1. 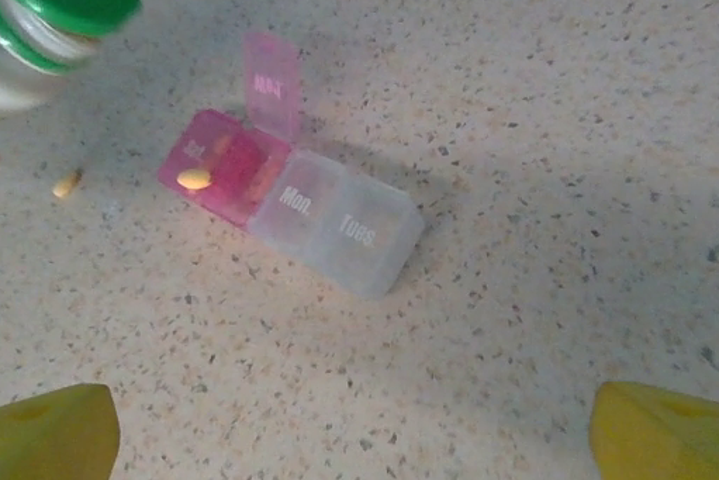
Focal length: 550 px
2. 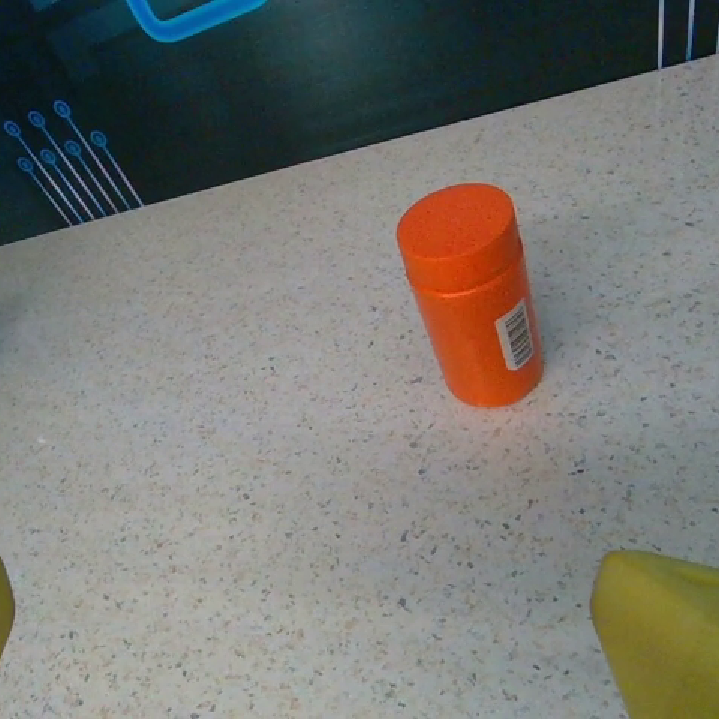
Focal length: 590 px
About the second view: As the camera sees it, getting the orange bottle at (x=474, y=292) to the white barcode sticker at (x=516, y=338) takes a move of 27 mm right, 18 mm down and 24 mm forward.
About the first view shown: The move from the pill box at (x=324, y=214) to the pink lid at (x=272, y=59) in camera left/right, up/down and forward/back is 21 mm left, 60 mm up and 11 mm forward.
